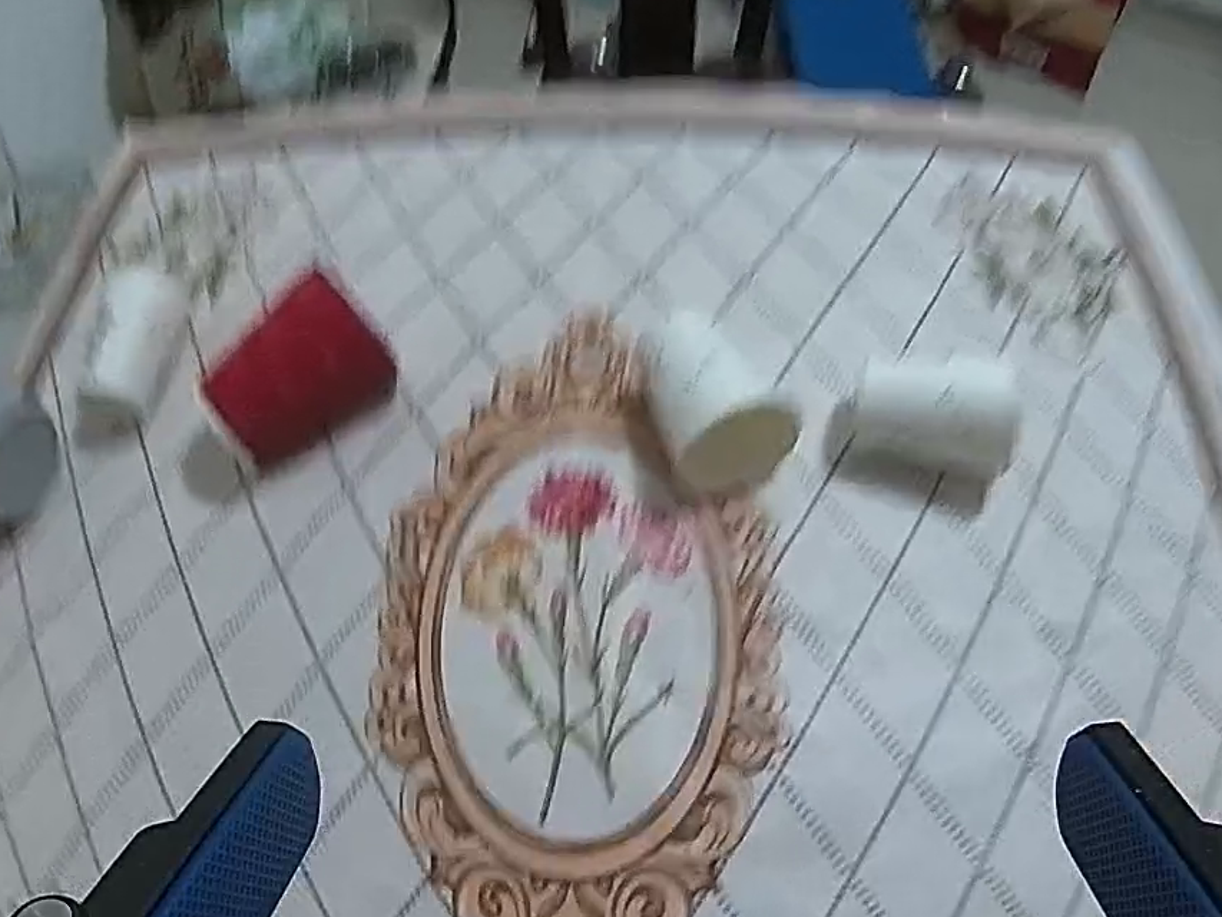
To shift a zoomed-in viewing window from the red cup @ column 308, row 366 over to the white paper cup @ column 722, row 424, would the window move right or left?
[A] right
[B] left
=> [A]
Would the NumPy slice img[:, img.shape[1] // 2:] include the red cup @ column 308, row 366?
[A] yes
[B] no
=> [B]
